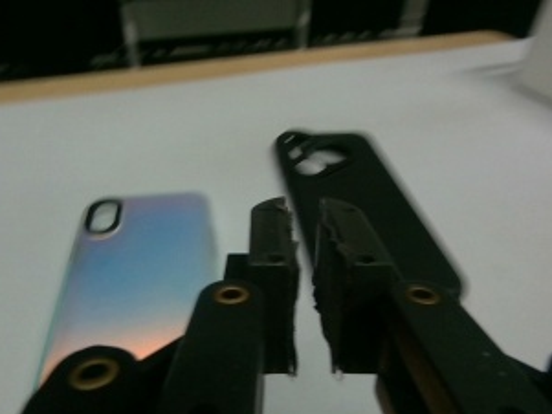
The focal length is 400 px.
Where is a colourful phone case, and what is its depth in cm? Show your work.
Location: (143, 266)
Endpoints: (62, 292), (215, 267)
Span in the image = √((215 − 62)² + (292 − 267)²) = 155 px
Physical span ≈ 7.8 cm
Distance = focal length × physical span ÷ span in the image = 400 × 7.8 ÷ 155 = 20.1 cm
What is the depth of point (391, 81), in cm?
42.7
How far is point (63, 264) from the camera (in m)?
0.212
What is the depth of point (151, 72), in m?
0.456
